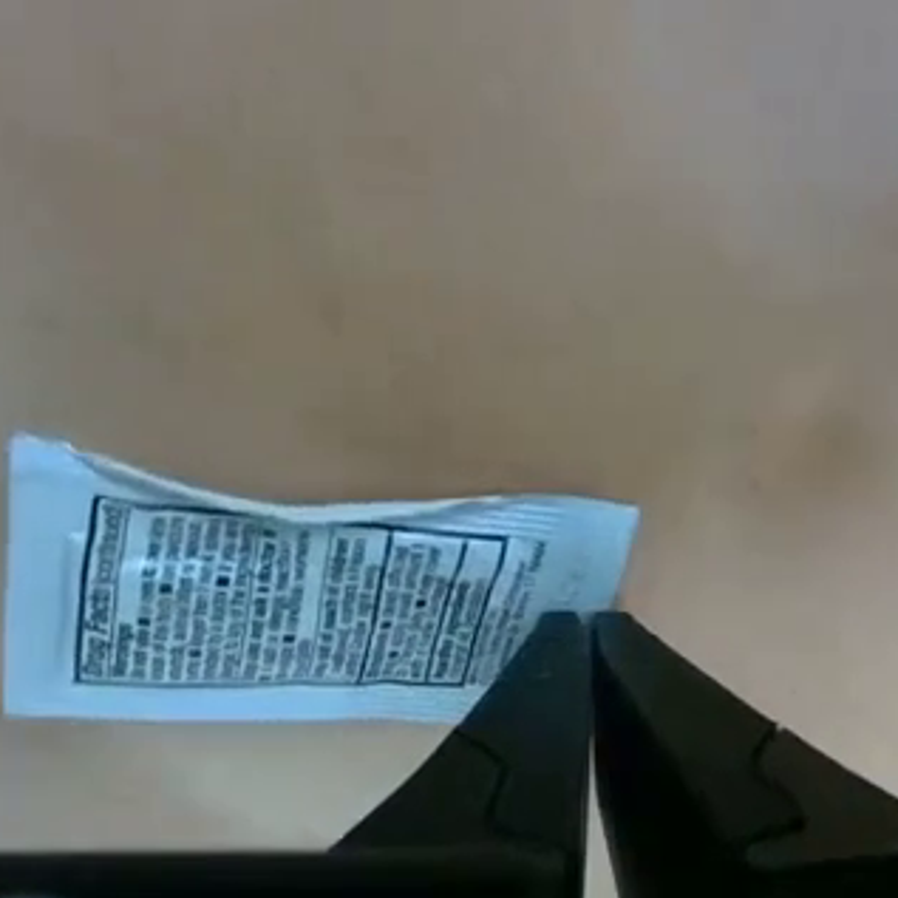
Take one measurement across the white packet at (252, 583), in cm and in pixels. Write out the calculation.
Actual size ≈ 6.6 cm
Endpoints: (10, 574), (613, 598)
Size in the image = sqrt((613 - 10)^2 + (598 - 574)^2) = 603 px
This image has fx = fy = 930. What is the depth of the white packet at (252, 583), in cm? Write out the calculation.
Depth = focal length * actual size / size in the image = 930 * 6.6 / 603 = 10.2 cm
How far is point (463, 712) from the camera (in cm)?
11.3
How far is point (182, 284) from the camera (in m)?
0.09
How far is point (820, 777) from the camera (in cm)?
6.7
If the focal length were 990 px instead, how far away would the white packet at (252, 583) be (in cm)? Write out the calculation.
Depth = focal length * actual size / size in the image = 990 * 6.6 / 603 = 10.8 cm
